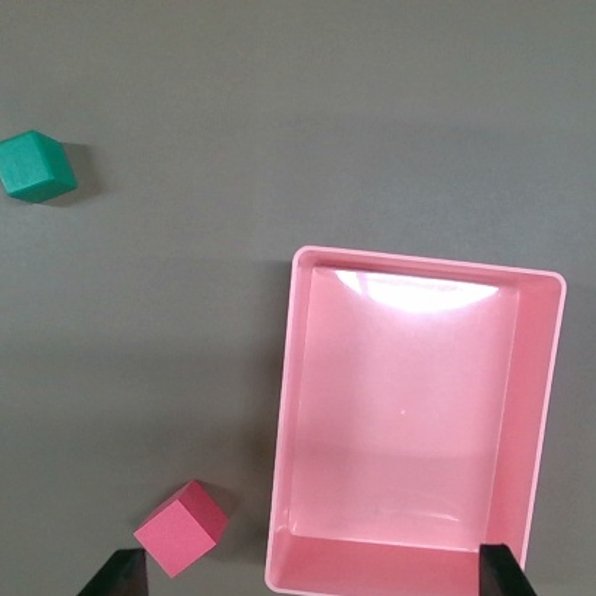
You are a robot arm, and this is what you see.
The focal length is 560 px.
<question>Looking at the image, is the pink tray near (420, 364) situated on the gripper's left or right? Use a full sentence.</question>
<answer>To line up with the pink tray near (420, 364), the gripper must shift right.</answer>
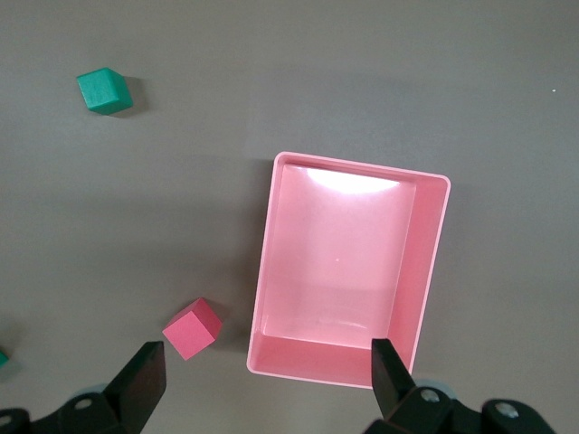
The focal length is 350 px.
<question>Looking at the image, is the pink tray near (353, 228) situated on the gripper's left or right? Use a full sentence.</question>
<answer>To line up with the pink tray near (353, 228), the gripper must shift right.</answer>
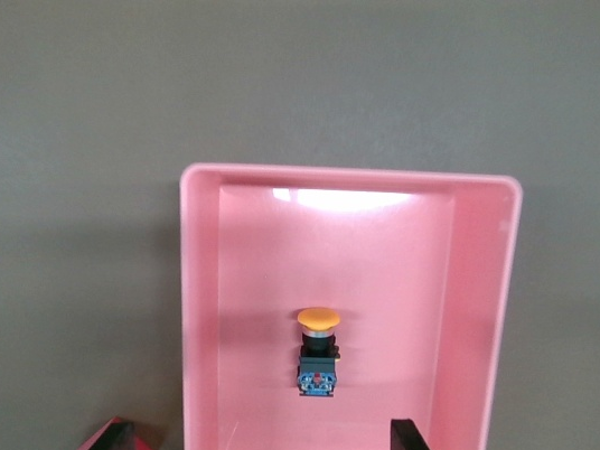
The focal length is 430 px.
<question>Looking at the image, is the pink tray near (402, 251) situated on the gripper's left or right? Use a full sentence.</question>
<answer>To line up with the pink tray near (402, 251), the gripper must shift right.</answer>
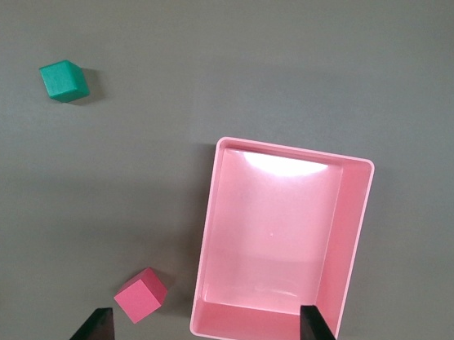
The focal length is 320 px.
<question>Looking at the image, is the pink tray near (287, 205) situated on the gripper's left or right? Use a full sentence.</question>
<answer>To line up with the pink tray near (287, 205), the gripper must shift right.</answer>
